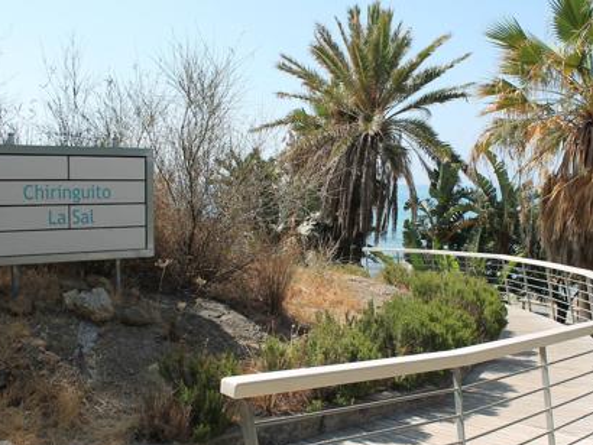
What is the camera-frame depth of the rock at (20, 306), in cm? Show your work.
Edge pixels: (7, 305), (33, 305)
Actual size across the line of sight ≈ 25.5 cm
Size in the image = 33 - 7 = 26 px
Focal length ≈ 730 px
Depth = focal length * actual size / size in the image = 730 * 25.5 / 26 = 716.0 cm
